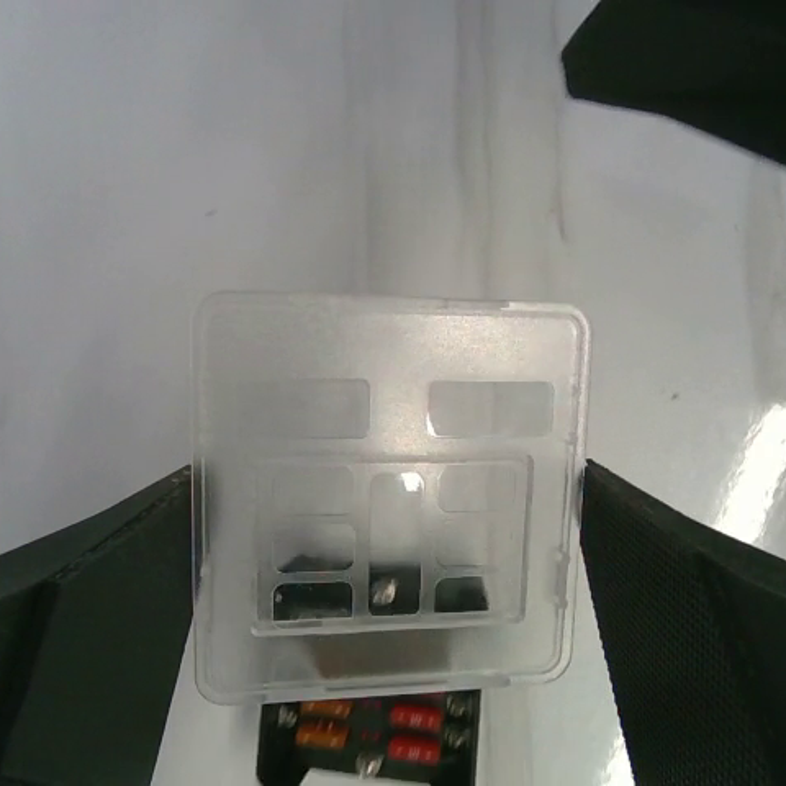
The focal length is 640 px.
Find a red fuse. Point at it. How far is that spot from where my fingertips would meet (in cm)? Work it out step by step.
Where the fingertips would meet: pixel (367, 473), depth ~ 15.0 cm
Red fuse: pixel (403, 749), depth ~ 24.6 cm
Forward = object depth - fingertip depth = 24.6 - 15.0 = 9.6 cm
Right of the fingertips ~ 1.0 cm
Down from the fingertips ~ 11.8 cm
Straight-line distance = sqrt(forward**2 + right**2 + down**2) = sqrt(9.6**2 + 1.0**2 + 11.8**2) = 15.2 cm
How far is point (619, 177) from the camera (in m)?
0.28
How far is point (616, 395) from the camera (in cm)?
27.6
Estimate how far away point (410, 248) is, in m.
0.29
